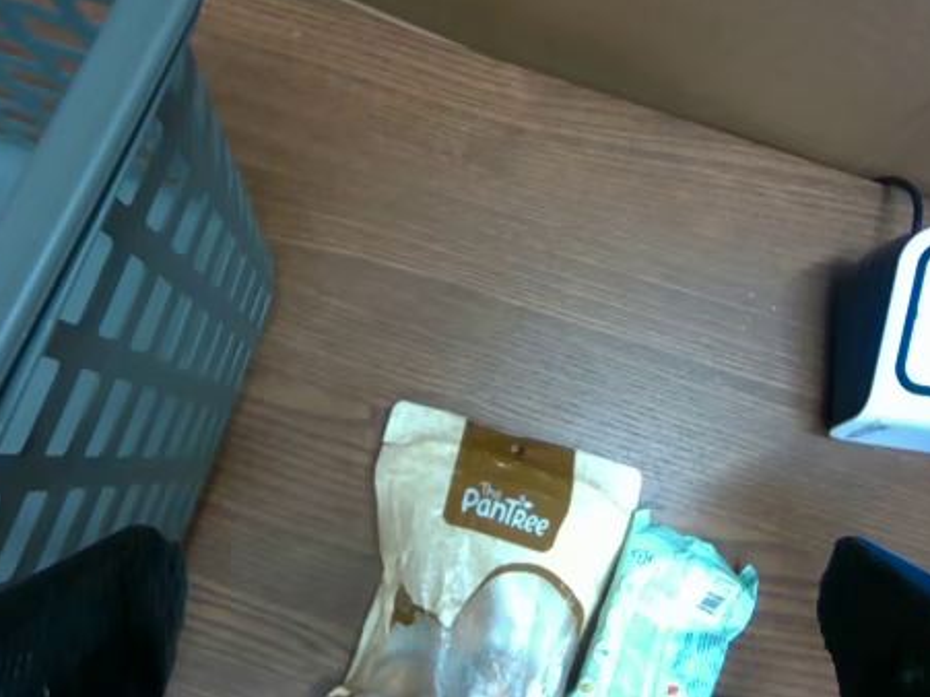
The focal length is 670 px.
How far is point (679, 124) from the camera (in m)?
0.462
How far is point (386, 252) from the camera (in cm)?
42.9
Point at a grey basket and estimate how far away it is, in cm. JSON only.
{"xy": [52, 256], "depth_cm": 14.8}
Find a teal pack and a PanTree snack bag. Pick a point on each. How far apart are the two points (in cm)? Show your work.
Teal pack: pixel (681, 603), depth ≈ 37.3 cm
PanTree snack bag: pixel (502, 506), depth ≈ 36.8 cm
Gap in the image plane ≈ 11.5 cm
Depth gap = 37.3 - 36.8 = 0.5 cm
Total distance = √(gap in the image plane² + depth gap²) = √(11.5² + 0.5²) = 11.5 cm
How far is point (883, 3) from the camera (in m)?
0.335
